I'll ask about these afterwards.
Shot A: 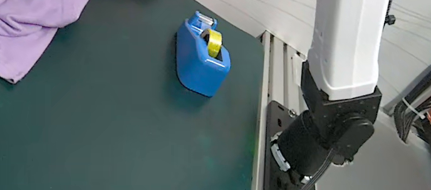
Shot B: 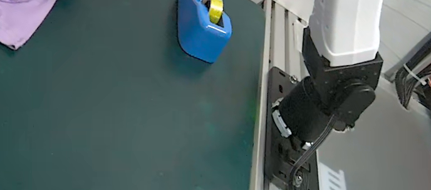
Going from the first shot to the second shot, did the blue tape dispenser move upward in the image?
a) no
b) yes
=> b
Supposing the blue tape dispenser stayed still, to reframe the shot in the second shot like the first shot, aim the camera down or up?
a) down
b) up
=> b
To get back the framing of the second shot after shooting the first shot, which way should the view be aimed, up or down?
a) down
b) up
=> a
